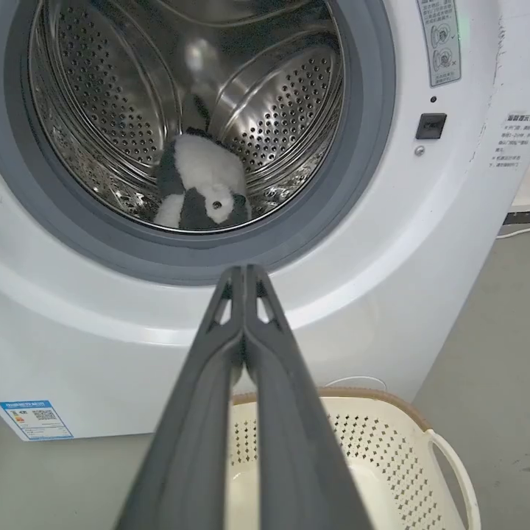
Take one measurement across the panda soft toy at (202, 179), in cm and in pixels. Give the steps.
Actual size: about 14.4 cm
Endpoints: (156, 178), (244, 180)
Apparent size = sqrt((244 - 156)^2 + (180 - 178)^2) = 88 px
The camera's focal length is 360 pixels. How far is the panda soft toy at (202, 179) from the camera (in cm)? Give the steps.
Distance from the camera = focal length * actual size / apparent size = 360 * 14.4 / 88 = 58.9 cm
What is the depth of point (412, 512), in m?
0.441
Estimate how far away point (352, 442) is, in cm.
50.3
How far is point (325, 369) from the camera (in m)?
0.474
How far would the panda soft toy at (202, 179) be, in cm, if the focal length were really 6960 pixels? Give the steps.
Distance from the camera = focal length * actual size / apparent size = 6960 * 14.4 / 88 = 1138.9 cm
